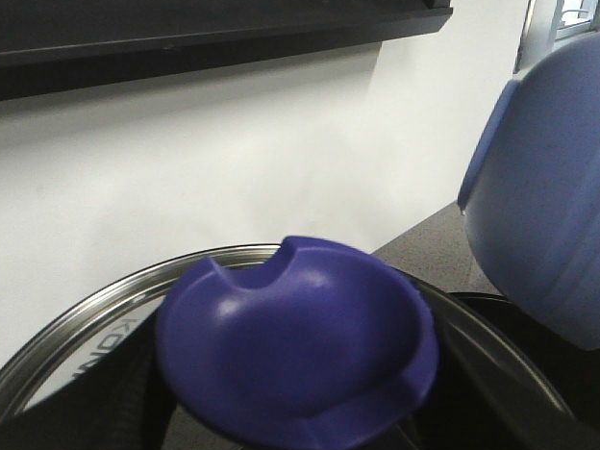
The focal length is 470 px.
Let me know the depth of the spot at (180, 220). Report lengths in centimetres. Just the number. 40.4
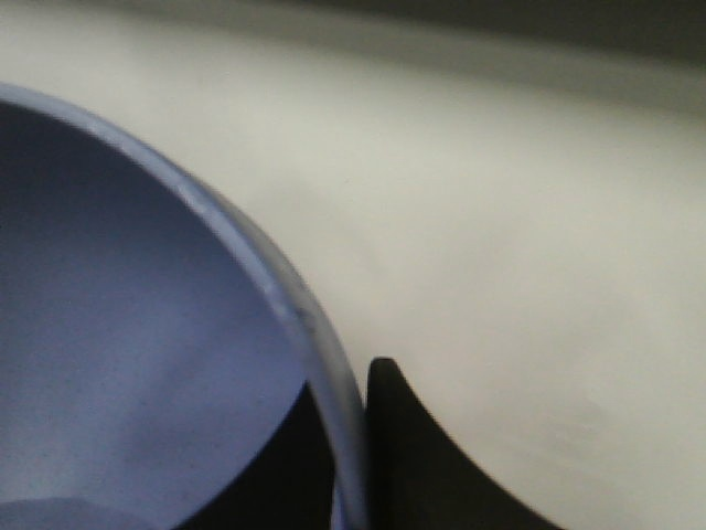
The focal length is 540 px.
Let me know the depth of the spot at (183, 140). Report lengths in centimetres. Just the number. 37.1
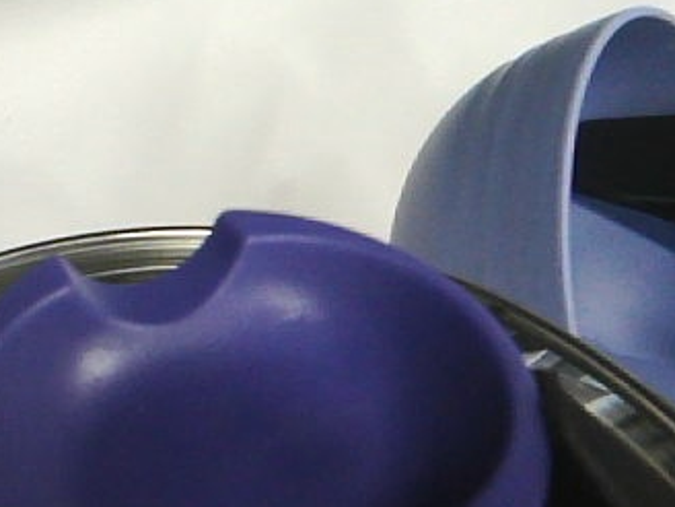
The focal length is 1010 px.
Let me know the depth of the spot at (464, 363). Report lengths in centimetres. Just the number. 11.1
